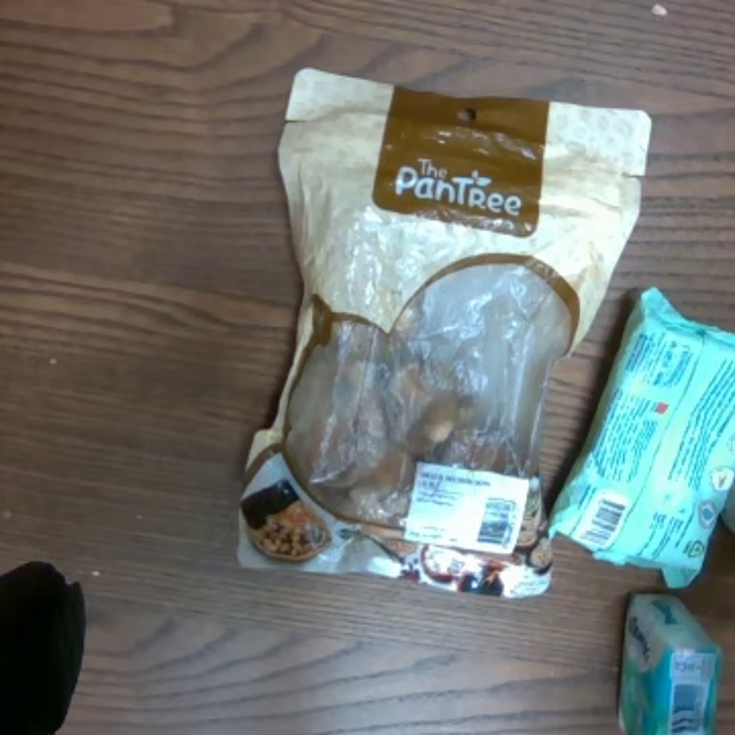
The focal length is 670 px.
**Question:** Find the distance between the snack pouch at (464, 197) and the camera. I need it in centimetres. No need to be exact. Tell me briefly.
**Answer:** Somewhere near 27 cm.

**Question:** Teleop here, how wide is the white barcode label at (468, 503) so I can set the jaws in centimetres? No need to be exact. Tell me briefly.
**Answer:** Somewhere near 5 cm.

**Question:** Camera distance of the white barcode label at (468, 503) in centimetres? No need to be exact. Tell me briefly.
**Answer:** About 28 cm from the camera.

